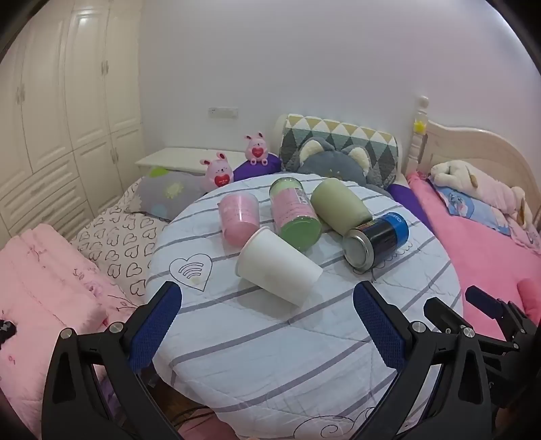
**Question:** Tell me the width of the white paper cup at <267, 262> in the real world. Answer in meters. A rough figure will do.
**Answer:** 0.06

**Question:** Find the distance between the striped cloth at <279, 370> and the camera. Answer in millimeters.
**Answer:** 170

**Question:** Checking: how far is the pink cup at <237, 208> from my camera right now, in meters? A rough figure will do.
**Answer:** 0.31

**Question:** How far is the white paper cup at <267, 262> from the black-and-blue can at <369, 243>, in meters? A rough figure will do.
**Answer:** 0.14

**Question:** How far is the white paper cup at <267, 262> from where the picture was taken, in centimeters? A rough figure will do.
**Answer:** 22

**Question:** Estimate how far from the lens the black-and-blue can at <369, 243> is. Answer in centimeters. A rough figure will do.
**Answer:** 25

